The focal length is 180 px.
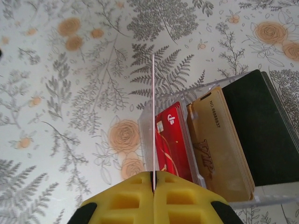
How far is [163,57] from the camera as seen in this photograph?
252 millimetres

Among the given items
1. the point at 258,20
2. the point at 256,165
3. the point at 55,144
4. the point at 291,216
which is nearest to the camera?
the point at 256,165

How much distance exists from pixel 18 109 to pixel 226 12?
329 mm

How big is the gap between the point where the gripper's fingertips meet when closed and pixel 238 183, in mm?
77

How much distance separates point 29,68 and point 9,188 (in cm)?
16.9

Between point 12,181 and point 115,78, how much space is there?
0.175m

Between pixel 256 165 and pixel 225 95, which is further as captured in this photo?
pixel 225 95

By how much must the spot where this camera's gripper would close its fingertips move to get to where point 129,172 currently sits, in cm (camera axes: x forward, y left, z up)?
(10.6, 2.5, -3.1)

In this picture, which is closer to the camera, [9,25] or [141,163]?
[141,163]

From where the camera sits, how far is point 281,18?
0.252m

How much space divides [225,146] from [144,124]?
0.101 meters

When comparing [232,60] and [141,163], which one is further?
[232,60]

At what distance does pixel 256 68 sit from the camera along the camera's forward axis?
228 millimetres

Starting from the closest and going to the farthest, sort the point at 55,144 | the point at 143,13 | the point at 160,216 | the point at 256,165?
the point at 160,216, the point at 256,165, the point at 55,144, the point at 143,13

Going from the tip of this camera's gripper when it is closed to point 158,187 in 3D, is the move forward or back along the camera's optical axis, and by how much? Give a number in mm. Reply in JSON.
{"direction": "back", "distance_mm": 21}

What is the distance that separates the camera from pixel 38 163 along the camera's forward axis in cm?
21.5

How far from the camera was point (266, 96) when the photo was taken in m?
0.140

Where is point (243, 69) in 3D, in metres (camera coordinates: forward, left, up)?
(0.230, -0.118, 0.054)

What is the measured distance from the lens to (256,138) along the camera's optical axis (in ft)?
0.461

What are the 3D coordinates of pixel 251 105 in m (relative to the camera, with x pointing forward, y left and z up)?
(0.148, -0.082, 0.005)

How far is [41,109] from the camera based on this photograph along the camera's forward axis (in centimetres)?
24.4

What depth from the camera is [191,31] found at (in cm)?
26.3

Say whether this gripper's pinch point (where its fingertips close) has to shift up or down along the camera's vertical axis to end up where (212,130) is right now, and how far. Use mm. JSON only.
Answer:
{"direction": "up", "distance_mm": 20}

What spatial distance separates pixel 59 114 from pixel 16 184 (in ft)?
0.307

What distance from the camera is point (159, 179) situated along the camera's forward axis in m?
0.080

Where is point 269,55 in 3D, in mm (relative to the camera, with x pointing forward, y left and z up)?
(233, -153, 73)
